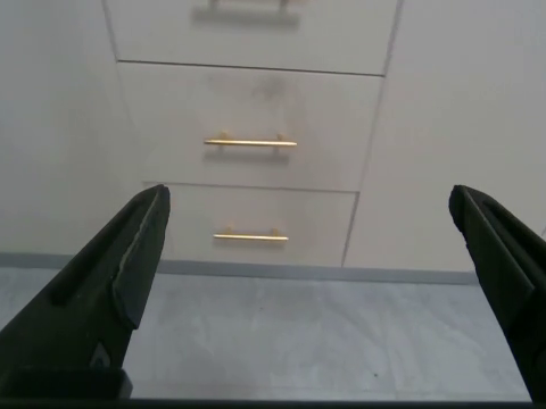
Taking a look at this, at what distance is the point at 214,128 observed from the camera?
23.87 inches

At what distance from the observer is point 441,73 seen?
1.756 ft

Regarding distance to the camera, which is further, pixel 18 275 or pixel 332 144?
pixel 18 275

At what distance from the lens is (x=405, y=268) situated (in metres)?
0.796

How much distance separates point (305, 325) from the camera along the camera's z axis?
2.636 ft

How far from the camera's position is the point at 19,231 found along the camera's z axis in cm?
79.3

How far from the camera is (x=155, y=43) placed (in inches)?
20.79

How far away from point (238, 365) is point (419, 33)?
2.153 ft

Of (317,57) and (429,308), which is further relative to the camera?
(429,308)

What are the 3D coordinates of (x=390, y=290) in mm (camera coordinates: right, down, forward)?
(281, 206, 880)

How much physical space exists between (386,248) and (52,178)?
2.153 ft

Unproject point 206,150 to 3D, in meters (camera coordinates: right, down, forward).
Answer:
(-0.113, -0.091, 0.633)

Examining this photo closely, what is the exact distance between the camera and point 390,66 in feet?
1.746

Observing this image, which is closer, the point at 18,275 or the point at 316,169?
the point at 316,169

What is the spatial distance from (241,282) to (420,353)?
1.381 feet

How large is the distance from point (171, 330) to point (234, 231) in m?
0.254

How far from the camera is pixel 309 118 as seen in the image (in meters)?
0.587

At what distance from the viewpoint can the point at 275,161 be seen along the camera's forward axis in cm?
63.9

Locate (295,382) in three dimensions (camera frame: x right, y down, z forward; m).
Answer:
(0.042, 0.345, 0.713)

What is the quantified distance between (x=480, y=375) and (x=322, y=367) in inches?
12.73

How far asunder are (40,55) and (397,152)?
565 mm
